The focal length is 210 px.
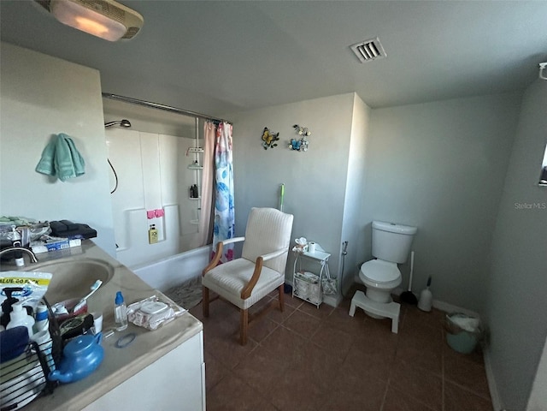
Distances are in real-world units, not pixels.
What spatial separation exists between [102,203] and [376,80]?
235 cm

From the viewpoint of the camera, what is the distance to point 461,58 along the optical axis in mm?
1271

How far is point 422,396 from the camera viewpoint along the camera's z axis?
1.34 metres

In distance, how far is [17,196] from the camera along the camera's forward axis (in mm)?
1380

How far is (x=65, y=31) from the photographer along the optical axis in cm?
114

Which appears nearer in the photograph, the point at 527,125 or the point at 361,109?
the point at 527,125

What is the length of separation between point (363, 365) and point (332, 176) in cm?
153

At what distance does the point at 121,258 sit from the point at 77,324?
245 centimetres

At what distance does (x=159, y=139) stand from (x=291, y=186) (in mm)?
1884

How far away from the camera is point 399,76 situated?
154 cm

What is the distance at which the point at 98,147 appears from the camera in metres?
1.65

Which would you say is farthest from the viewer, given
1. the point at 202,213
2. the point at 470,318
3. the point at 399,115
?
the point at 202,213

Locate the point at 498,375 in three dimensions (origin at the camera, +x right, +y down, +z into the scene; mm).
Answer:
(1398, 1053, 1326)

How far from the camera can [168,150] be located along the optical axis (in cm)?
293

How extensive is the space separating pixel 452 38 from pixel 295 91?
110 centimetres

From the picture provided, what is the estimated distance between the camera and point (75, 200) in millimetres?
1601

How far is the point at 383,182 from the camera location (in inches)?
93.4

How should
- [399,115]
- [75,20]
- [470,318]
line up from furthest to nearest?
[399,115] → [470,318] → [75,20]

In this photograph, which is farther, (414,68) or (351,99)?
(351,99)

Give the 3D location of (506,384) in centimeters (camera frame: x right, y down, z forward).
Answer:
(132, 101, 121)

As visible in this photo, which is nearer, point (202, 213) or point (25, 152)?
point (25, 152)

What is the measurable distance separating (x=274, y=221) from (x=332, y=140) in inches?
37.2

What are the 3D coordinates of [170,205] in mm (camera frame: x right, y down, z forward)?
(-1470, 6, 3051)
